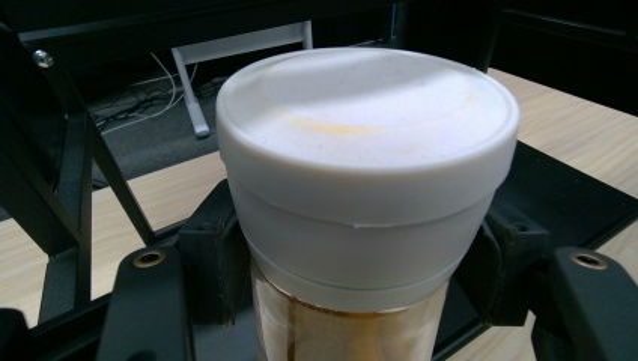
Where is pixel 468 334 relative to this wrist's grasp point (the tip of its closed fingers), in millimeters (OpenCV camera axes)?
(89, 94, 101)

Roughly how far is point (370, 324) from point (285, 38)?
6.534ft

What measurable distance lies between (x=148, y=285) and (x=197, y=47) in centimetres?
179.6

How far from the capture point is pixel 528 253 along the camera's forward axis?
69 mm

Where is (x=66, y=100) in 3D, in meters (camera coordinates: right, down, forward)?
(-0.153, -0.049, 0.196)

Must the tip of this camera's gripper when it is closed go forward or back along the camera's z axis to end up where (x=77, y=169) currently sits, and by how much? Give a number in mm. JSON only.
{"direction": "forward", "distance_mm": 41}

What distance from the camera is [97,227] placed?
0.338 m

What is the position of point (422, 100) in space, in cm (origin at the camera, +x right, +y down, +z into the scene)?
(1.9, -1.5, 6.1)

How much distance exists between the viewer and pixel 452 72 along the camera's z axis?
7.1cm

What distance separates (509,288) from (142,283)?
76 millimetres

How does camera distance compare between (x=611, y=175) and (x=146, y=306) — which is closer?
(x=146, y=306)

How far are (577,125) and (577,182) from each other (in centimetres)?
16.9

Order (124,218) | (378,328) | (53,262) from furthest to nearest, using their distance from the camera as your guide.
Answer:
(124,218), (53,262), (378,328)

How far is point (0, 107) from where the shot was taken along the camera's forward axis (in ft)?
0.372

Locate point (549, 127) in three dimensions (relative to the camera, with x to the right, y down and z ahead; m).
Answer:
(0.313, -0.073, 0.440)

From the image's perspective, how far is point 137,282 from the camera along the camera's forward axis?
2.40 inches

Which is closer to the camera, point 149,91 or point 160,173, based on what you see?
point 160,173

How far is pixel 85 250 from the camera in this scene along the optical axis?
124 millimetres

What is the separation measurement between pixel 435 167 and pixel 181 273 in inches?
2.02

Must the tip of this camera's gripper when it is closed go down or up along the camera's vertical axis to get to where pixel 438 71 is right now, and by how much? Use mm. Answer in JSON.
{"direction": "up", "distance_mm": 31}

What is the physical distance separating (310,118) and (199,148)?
1.609 m

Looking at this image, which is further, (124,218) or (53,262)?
(124,218)

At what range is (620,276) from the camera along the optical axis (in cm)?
6.0

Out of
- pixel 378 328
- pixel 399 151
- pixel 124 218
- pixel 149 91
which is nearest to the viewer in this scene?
pixel 399 151

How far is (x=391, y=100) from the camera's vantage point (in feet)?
0.199

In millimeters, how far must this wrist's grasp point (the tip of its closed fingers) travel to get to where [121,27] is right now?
170

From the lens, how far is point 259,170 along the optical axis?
0.051 meters
